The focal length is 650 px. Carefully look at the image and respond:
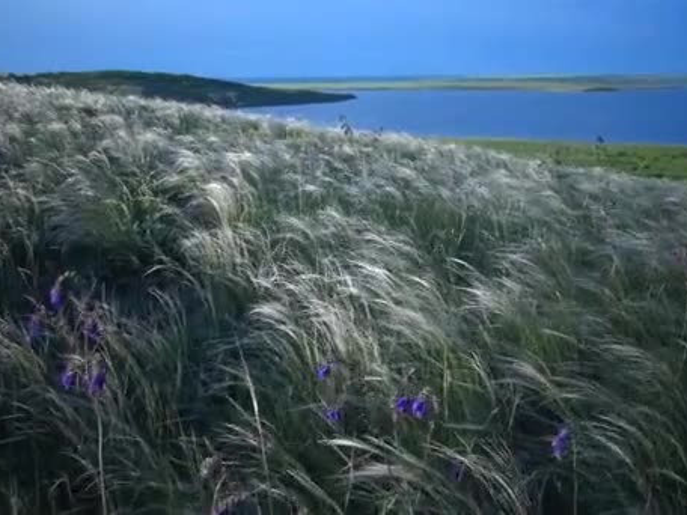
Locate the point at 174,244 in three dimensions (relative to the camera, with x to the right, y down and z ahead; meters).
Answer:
(-1.11, -0.08, 4.25)

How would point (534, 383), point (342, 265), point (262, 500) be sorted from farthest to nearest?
point (342, 265), point (534, 383), point (262, 500)

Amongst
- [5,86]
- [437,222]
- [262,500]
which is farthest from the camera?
[5,86]

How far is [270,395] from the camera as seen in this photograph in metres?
2.67

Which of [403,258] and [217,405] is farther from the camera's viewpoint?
[403,258]

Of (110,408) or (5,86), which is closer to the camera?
(110,408)

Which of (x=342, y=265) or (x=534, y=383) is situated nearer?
(x=534, y=383)

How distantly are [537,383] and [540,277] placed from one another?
1.08 metres

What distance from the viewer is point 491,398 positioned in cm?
252

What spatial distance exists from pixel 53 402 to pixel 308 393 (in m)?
1.00

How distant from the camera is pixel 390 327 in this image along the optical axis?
9.59 ft

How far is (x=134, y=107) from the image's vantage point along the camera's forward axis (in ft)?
41.5

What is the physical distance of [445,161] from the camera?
9.23m

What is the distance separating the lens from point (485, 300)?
315 centimetres

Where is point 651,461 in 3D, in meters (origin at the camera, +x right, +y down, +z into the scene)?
(1.07, 0.71, 2.25)

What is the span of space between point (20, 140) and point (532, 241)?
215 inches

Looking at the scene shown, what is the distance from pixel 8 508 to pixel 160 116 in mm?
9956

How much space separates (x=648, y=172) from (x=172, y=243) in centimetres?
1469

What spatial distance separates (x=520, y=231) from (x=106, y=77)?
45.2 metres

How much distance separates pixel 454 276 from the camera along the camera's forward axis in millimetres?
3847

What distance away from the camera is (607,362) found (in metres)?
2.83

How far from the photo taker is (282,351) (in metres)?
2.84

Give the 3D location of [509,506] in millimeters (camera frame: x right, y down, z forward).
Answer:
(527, 789, 2044)
